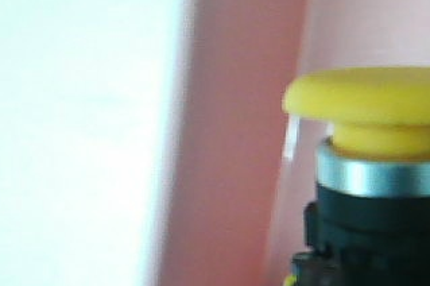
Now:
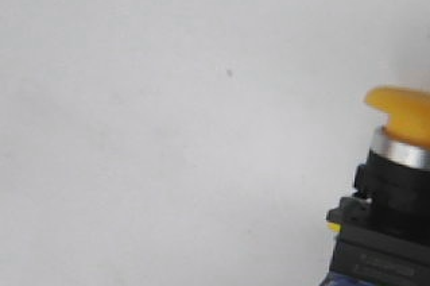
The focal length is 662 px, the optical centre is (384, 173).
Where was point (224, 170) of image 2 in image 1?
out of view
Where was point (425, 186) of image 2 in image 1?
moved
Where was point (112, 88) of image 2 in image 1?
out of view
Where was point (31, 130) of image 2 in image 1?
out of view
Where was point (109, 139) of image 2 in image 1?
out of view
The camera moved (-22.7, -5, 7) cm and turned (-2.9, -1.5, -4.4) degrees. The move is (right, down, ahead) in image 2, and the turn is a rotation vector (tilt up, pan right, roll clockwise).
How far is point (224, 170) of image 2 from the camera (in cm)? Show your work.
Same point in image 1: out of view, so can't triangulate
Depth by eye ≈ 22.5 cm
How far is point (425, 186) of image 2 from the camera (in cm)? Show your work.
Same point in image 1: it moved, so can't triangulate
Depth by eye ≈ 19.1 cm
